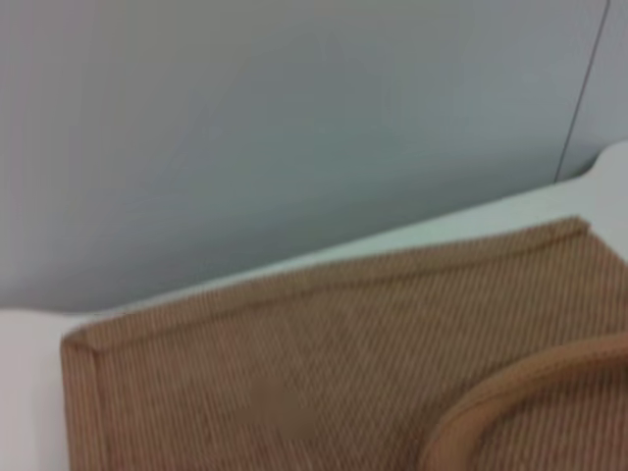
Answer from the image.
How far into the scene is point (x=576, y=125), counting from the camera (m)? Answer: Close to 0.406 m.
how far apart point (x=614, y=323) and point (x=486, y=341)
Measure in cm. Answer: roughly 6.2 cm
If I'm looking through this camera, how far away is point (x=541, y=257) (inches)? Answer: Roughly 12.0 in from the viewpoint.
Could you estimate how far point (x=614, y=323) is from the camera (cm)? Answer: Somewhere near 27.1 cm.
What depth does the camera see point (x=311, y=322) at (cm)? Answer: 26.6 cm or so.
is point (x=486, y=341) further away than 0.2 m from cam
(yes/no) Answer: Yes
